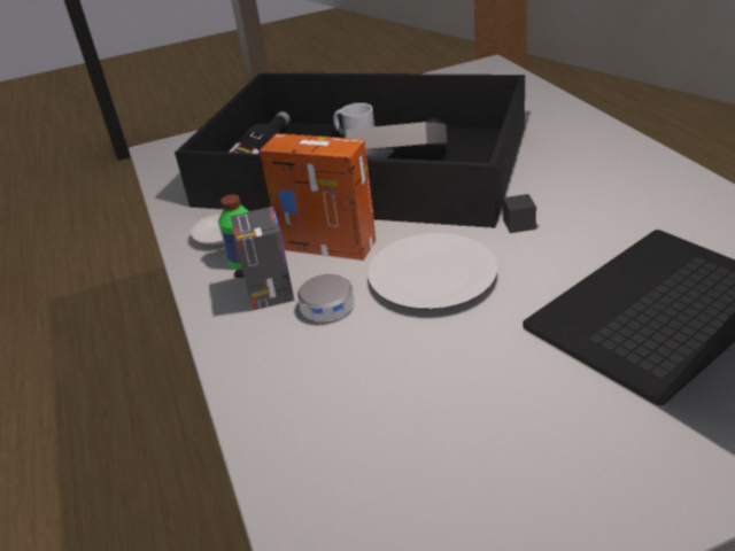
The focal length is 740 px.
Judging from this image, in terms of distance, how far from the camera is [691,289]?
1062 millimetres

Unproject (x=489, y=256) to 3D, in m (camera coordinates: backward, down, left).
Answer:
(-1.175, -0.030, -0.195)

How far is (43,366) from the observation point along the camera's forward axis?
2508mm

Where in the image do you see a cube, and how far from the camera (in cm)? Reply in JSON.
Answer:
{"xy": [519, 214], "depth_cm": 123.3}

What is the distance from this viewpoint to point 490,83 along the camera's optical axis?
1527mm

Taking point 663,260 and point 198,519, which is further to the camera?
point 198,519

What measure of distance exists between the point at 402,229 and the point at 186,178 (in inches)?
17.09

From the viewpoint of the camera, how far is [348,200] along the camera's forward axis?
1.171m

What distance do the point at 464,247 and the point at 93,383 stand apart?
1647mm

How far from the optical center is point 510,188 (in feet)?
4.514

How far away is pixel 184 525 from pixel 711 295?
56.89 inches

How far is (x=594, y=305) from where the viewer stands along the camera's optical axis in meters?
1.058

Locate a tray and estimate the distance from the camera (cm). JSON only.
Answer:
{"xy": [400, 134], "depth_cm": 130.8}

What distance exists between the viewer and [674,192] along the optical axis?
1.305 meters

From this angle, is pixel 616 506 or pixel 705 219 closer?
pixel 616 506

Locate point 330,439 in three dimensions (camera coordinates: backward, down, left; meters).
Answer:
(-0.922, 0.205, 0.047)

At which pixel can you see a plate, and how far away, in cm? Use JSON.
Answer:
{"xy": [432, 270], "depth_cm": 118.4}

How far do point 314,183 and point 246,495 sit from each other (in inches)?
20.25

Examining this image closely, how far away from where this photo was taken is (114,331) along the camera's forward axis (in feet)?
8.623

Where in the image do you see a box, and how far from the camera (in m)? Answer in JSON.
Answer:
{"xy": [320, 194], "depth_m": 1.184}

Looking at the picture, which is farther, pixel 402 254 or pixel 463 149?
pixel 463 149
